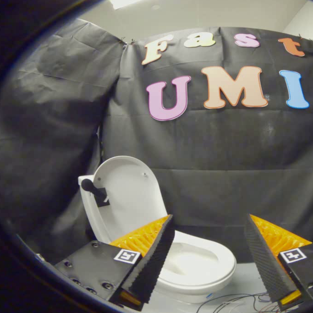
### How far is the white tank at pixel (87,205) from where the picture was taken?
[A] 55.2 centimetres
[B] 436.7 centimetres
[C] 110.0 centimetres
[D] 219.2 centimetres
[A]

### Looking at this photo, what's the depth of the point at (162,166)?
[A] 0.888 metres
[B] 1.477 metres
[A]

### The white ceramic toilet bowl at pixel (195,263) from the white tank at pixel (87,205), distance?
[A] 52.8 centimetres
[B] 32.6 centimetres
[A]

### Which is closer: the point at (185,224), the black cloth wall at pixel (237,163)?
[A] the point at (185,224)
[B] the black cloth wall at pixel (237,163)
[B]

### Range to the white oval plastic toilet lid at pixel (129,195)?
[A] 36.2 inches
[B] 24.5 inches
[B]

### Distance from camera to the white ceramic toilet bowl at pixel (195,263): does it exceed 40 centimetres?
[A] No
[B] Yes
[B]

